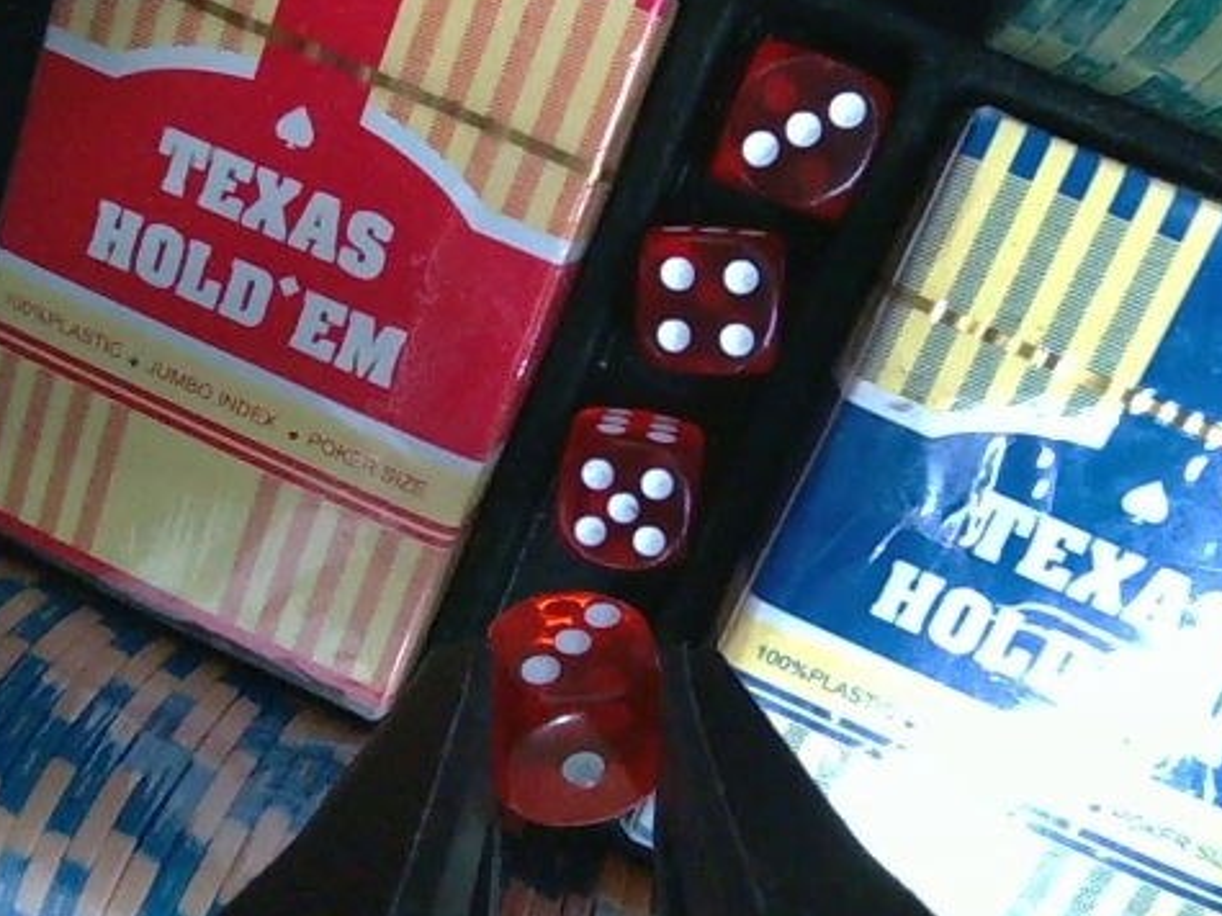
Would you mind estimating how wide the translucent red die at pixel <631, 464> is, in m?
0.015 meters wide.

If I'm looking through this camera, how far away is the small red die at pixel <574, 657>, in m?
Looks like 0.096 meters.

